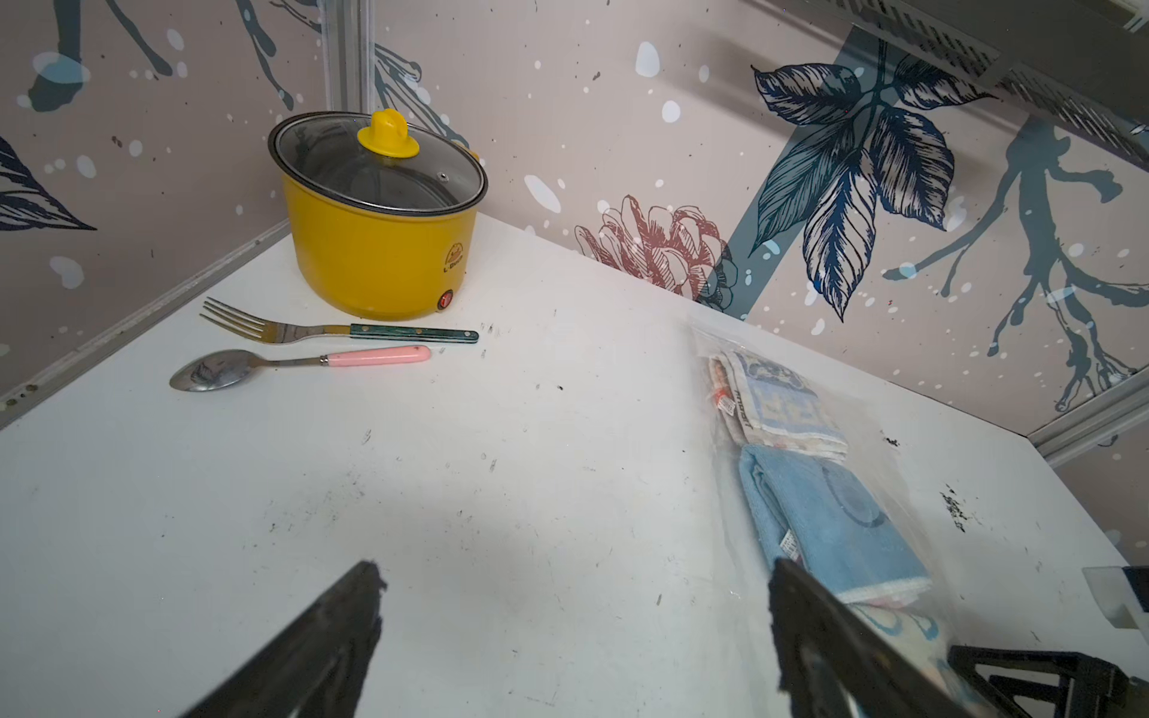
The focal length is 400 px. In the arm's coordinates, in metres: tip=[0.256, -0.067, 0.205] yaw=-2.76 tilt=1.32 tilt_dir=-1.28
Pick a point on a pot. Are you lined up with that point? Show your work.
Pot: at (385, 188)
Where the gripper would land if lowered vertically: below the picture
Error right in the picture ~ -0.129 m
Error up in the picture ~ 0.279 m
Picture right, in the arm's axes = (cos(yaw), sin(yaw)) = (cos(-2.76), sin(-2.76)) = (-0.928, -0.372)
Picture up, in the arm's axes = (-sin(yaw), cos(yaw)) = (0.372, -0.928)
Move = error right * picture right + error up * picture up = -0.129 * (-0.928, -0.372) + 0.279 * (0.372, -0.928) = (0.224, -0.211) m
New position = tip + move = (0.256, -0.067) + (0.224, -0.211) = (0.480, -0.278) m
Length of the move = sqrt(0.224**2 + (-0.211)**2) = 0.308 m
Lined up (within 0.02 m)? 0.308 >= 0.02, so no
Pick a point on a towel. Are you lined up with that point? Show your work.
Towel: at (820, 519)
Where the gripper would land if lowered vertically: below the picture
Error right in the picture ~ 0.291 m
Error up in the picture ~ 0.134 m
Picture right, in the arm's axes = (cos(yaw), sin(yaw)) = (cos(-2.76), sin(-2.76)) = (-0.928, -0.372)
Picture up, in the arm's axes = (-sin(yaw), cos(yaw)) = (0.372, -0.928)
Move = error right * picture right + error up * picture up = 0.291 * (-0.928, -0.372) + 0.134 * (0.372, -0.928) = (-0.220, -0.233) m
New position = tip + move = (0.256, -0.067) + (-0.220, -0.233) = (0.036, -0.300) m
Length of the move = sqrt((-0.220)**2 + (-0.233)**2) = 0.320 m
Lined up (within 0.02 m)? 0.320 >= 0.02, so no
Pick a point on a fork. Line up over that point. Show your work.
Fork: at (261, 330)
Where the gripper would land if lowered vertically: below the picture
Error right in the picture ~ -0.209 m
Error up in the picture ~ 0.229 m
Picture right, in the arm's axes = (cos(yaw), sin(yaw)) = (cos(-2.76), sin(-2.76)) = (-0.928, -0.372)
Picture up, in the arm's axes = (-sin(yaw), cos(yaw)) = (0.372, -0.928)
Move = error right * picture right + error up * picture up = -0.209 * (-0.928, -0.372) + 0.229 * (0.372, -0.928) = (0.279, -0.135) m
New position = tip + move = (0.256, -0.067) + (0.279, -0.135) = (0.535, -0.202) m
Length of the move = sqrt(0.279**2 + (-0.135)**2) = 0.310 m
Lined up to begin with (within 0.02 m)? 0.310 >= 0.02, so no
